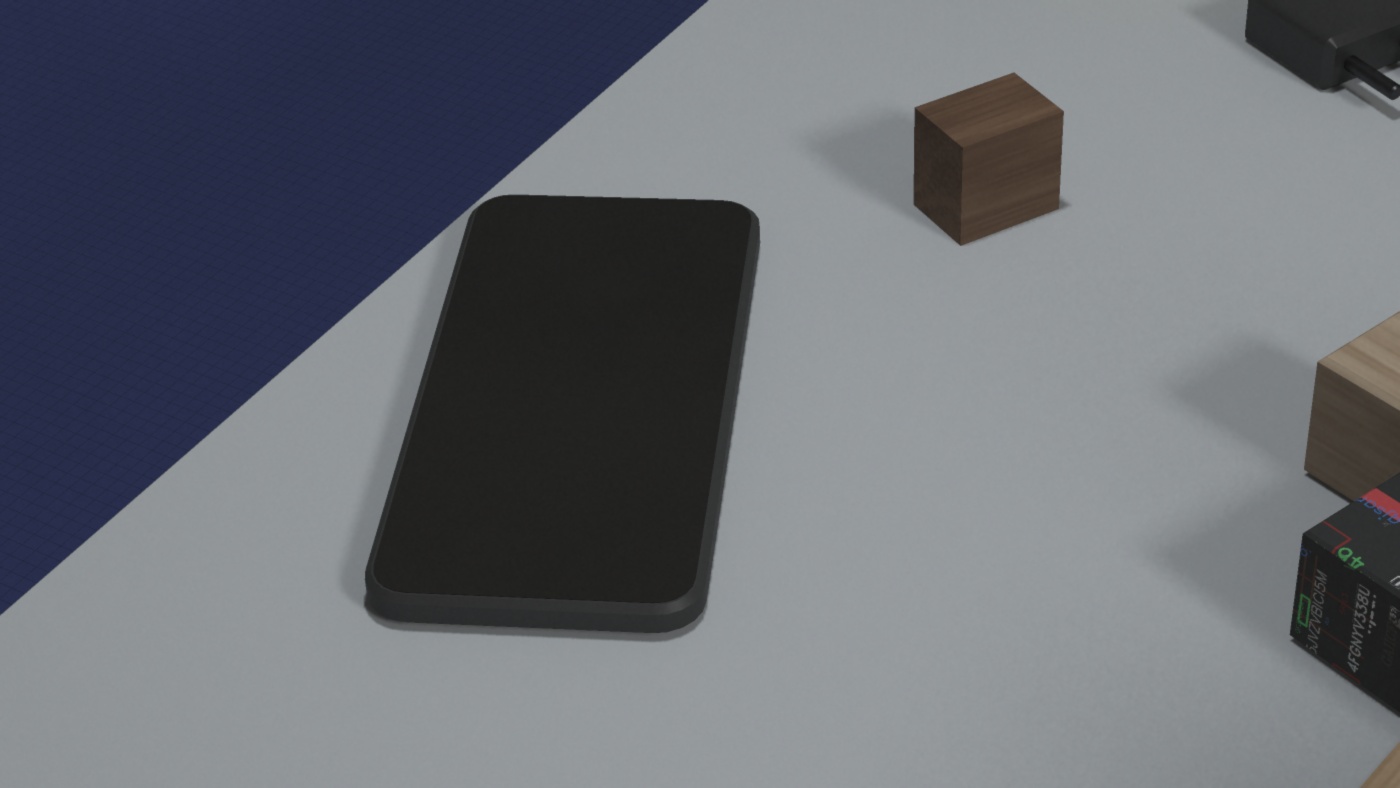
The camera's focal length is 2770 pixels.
1. Find the depth of the block at (987, 158). Report lengths in meters.
Approximately 0.668 meters.
2. From the camera, how far is the phone at (572, 418), in meters?
Approximately 0.620 meters.
3. Depth-wise, which is further back, point (845, 94) or point (7, 120)?
Point (7, 120).
4. hey which is further back, point (404, 51) or point (1335, 366)
Point (404, 51).
5. I'm trying to tell which is farther from the camera, point (749, 744) or point (1000, 157).
Point (1000, 157).
6. Tell me how far into the scene point (211, 600) sits, measured from the camera. Report lengths in meters.
Approximately 0.590 meters.
7. Report the point-to-point distance between the phone at (572, 418) and the block at (987, 158). Report lengths in meters.
Approximately 0.125 meters.
